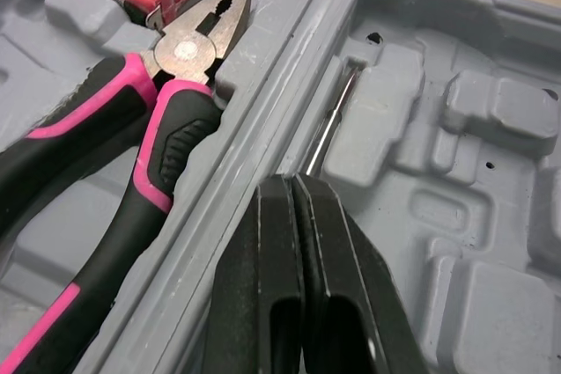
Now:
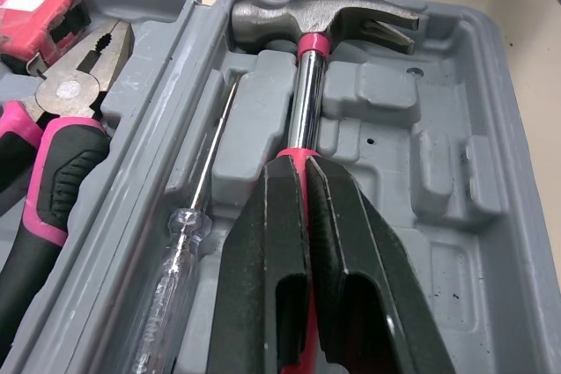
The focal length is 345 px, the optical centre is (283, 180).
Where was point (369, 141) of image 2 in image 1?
[488, 165]
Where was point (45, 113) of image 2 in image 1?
[161, 71]
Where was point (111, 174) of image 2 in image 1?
[223, 149]
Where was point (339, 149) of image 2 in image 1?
[455, 167]
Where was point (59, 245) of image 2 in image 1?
[164, 212]
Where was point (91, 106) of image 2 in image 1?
[206, 72]
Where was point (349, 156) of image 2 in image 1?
[464, 177]
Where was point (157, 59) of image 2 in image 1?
[277, 33]
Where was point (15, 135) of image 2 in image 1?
[132, 89]
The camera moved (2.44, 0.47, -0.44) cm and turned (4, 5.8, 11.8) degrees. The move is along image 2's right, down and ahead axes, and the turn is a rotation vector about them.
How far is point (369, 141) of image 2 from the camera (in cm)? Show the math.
Same point in image 1: (488, 165)
Lens distortion: small
With the camera's turn undone = (488, 165) rotated by (-4, -5.8, -11.8) degrees = (438, 153)
Parallax in x = 438 - 369 = 69 px
Pixels from centre = 438 - 283 = 155 px
Depth = (focal length * move right - pixels from centre * move ahead) / parallax = (345 * 2.44 - 155 * (-0.44)) / 69 = (841.8 - (-68.2)) / 69 = 910 / 69 = 13.2 cm
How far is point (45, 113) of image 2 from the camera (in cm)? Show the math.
Same point in image 1: (161, 71)
Lens distortion: small
With the camera's turn undone = (161, 71) rotated by (-4, -5.8, -11.8) degrees = (105, 124)
Parallax in x = 105 - 45 = 60 px
Pixels from centre = 105 - 283 = -178 px
Depth = (focal length * move right - pixels from centre * move ahead) / parallax = (345 * 2.44 - (-178) * (-0.44)) / 60 = (841.8 - 78.32) / 60 = 763.48 / 60 = 12.7 cm
